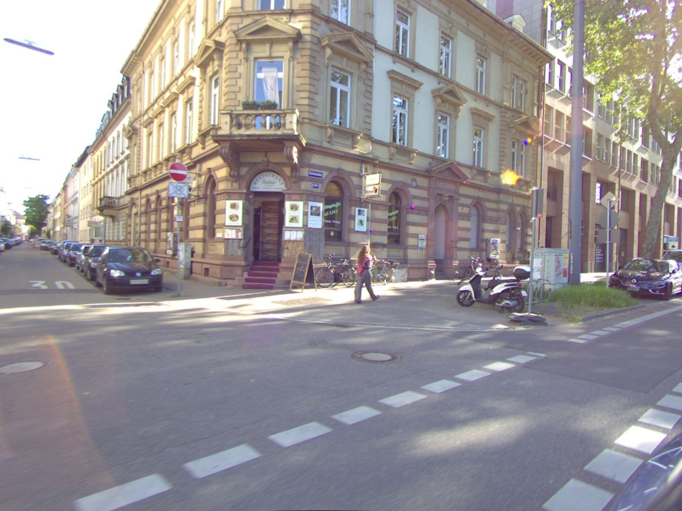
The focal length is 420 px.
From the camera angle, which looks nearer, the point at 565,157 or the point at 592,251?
the point at 565,157

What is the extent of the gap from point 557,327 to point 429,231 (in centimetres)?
1112

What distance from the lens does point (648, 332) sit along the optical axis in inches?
341

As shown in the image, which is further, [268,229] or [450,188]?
[450,188]

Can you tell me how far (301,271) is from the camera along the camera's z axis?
14205mm

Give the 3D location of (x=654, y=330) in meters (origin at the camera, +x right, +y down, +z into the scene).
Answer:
(6.33, 1.46, 8.88)

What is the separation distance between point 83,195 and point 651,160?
65568 mm

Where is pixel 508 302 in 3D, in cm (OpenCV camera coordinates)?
(426, 114, 1101)

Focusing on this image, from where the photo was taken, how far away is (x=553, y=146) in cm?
2806

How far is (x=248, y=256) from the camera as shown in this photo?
1550 cm

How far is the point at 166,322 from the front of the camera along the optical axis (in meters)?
7.95

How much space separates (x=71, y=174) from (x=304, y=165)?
67251mm

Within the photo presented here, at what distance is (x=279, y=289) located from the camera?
45.9 ft

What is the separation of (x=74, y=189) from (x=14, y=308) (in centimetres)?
6691

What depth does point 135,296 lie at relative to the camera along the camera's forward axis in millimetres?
12517

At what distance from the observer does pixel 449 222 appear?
21.2m

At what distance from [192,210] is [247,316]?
1107 cm

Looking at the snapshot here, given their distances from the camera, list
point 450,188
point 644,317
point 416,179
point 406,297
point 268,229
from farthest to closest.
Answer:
point 450,188, point 416,179, point 268,229, point 406,297, point 644,317

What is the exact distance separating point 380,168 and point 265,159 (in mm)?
5019

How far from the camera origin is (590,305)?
1224 centimetres

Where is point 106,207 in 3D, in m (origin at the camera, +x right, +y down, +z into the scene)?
(-18.52, -3.63, 32.60)

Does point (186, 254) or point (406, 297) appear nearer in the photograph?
point (406, 297)

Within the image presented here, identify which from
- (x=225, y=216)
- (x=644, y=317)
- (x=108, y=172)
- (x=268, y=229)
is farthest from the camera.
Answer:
(x=108, y=172)
